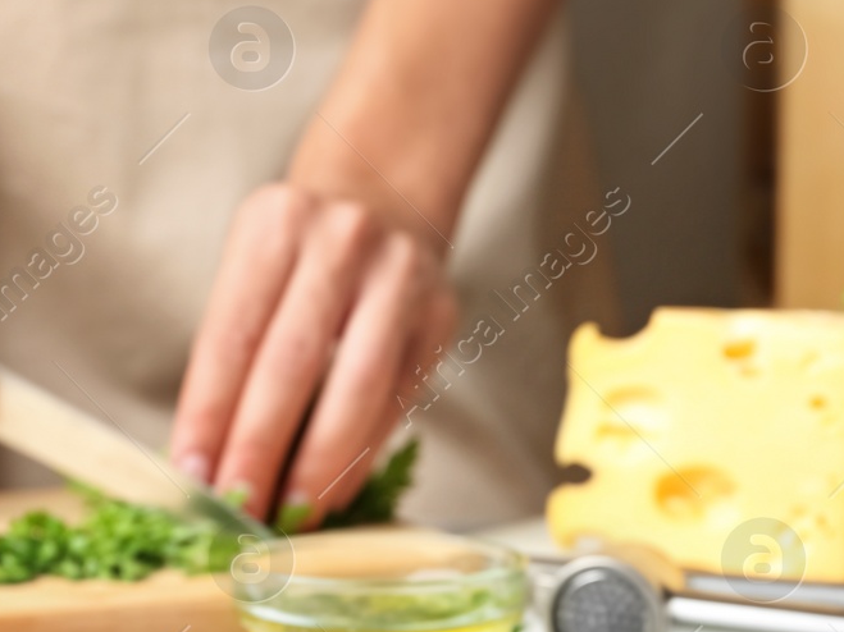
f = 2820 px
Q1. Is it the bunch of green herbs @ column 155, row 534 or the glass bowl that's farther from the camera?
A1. bunch of green herbs

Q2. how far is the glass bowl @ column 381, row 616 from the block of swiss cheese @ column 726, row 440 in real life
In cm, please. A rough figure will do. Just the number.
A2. 15

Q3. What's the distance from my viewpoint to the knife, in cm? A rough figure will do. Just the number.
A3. 97

